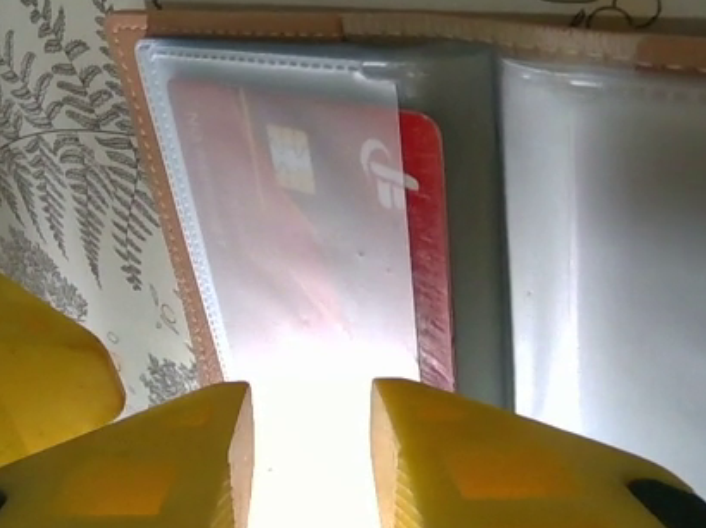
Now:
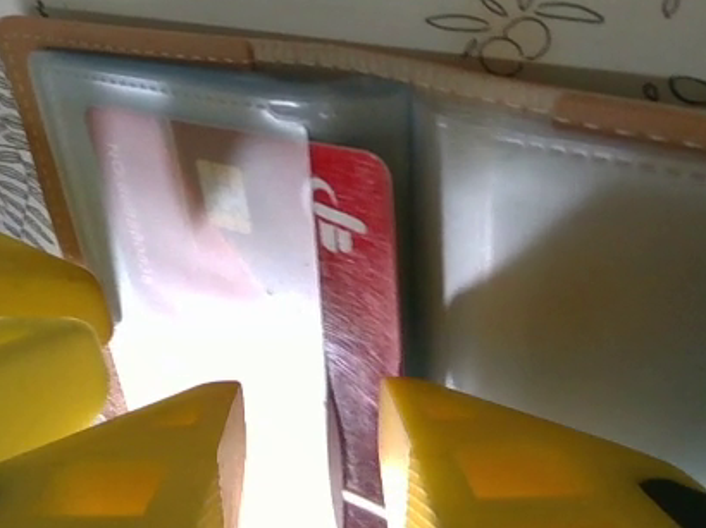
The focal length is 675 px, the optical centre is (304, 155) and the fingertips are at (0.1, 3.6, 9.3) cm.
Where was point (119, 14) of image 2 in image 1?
[230, 2]
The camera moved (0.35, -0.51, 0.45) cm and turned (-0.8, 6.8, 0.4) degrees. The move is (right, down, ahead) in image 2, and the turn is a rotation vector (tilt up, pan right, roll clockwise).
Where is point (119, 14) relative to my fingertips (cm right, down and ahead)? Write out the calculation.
Match in image 1: (230, 2)
Lens distortion: small
Corrected for the turn = (230, 2) rotated by (0.8, -6.8, -0.4) degrees = (146, -10)
Parallax in x = 146 − 119 = 27 px
Pixels from centre = 146 − 304 = -158 px
Depth = (focal length × move right − pixels from centre × move ahead) ÷ parallax = (675 × 0.35 − (-158) × 0.45) ÷ 27 = (236.25 − (-71.1)) ÷ 27 = 307.35 ÷ 27 = 11.4 cm
Right of the camera = (x − centre x) × depth ÷ focal length = (119 − 304) × 11.4 ÷ 675 = -3.1 cm
Down from the camera = (y − centre y) × depth ÷ focal length = (14 − 155) × 11.4 ÷ 675 = -2.4 cm
From the fingertips = (right, down, depth) − fingertips = (-3.1, -2.4, 11.4) − (0.1, 3.6, 9.3) = (-3.2, -6.0, 2.1) cm
Is that point where the fingertips would close? no
